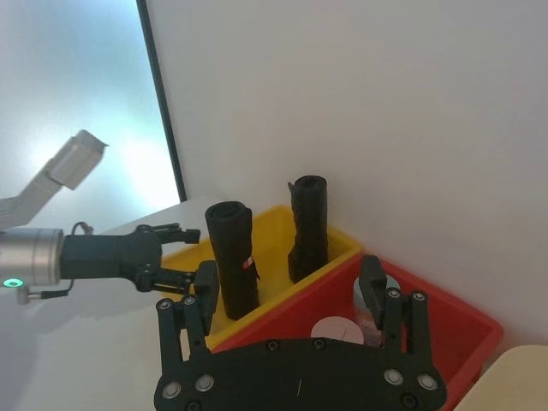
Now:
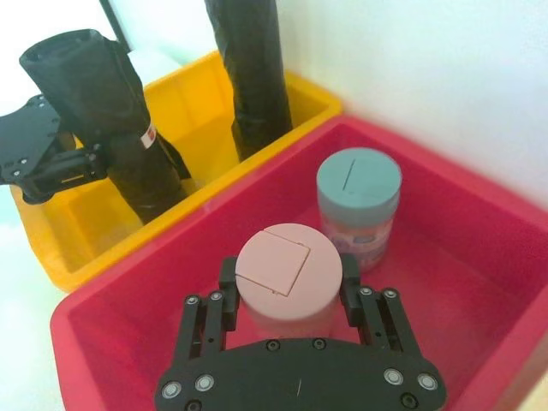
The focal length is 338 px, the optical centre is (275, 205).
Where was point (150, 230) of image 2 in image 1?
[257, 313]
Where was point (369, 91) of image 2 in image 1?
[377, 240]
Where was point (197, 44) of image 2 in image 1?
[254, 198]
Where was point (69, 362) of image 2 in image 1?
hidden
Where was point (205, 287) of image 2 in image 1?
hidden
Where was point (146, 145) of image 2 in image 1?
[250, 264]
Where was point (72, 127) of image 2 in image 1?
[218, 251]
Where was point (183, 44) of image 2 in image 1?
[241, 196]
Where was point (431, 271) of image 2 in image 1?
hidden
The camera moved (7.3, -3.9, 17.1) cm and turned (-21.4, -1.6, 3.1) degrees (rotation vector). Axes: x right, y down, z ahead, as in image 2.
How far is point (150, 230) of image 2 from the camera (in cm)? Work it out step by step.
Same point in image 1: (257, 313)
Lens distortion: small
Without the rotation = (257, 313) rotated by (21.4, 1.6, -3.1) degrees = (269, 184)
Parallax in x = 269 − 150 = 119 px
Pixels from centre = 269 − 275 = -6 px
Depth = (focal length × move right − pixels from centre × move ahead) / parallax = (338 × 7.3 − (-6) × 17.1) / 119 = (2467.4 − (-102.6)) / 119 = 2570 / 119 = 21.6 cm
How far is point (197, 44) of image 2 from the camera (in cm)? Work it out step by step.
Same point in image 1: (254, 198)
Lens distortion: small
Without the rotation = (254, 198) rotated by (21.4, 1.6, -3.1) degrees = (258, 66)
Parallax in x = 258 − 197 = 61 px
Pixels from centre = 258 − 275 = -17 px
Depth = (focal length × move right − pixels from centre × move ahead) / parallax = (338 × 7.3 − (-17) × 17.1) / 61 = (2467.4 − (-290.7)) / 61 = 2758.1 / 61 = 45.2 cm
